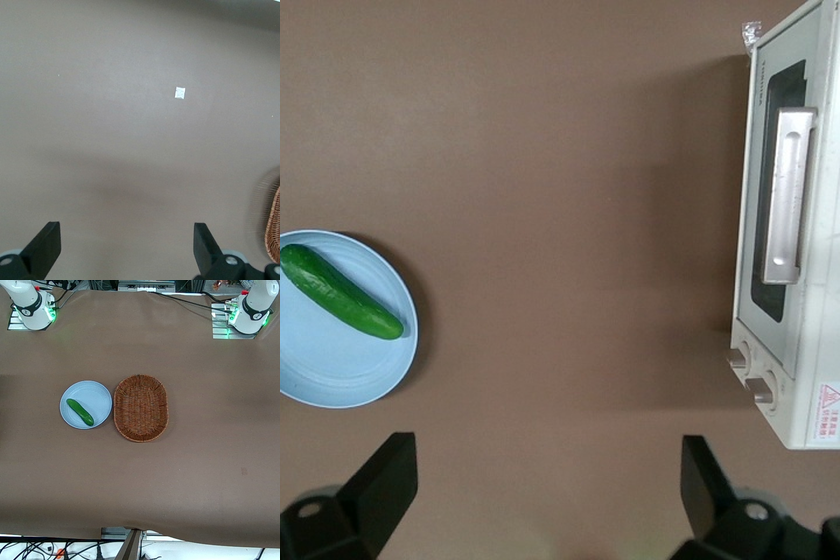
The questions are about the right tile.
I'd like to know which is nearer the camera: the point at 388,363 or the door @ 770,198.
The door @ 770,198, by the look of it.

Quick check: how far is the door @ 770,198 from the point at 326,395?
Close to 56.4 centimeters.

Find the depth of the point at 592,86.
The camera is 49.9 centimeters from the point at 592,86.

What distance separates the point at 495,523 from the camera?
Somewhere near 64.4 centimeters.

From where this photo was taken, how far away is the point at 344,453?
62.7 centimeters, roughly.

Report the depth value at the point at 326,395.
It's about 58.6 centimeters away.

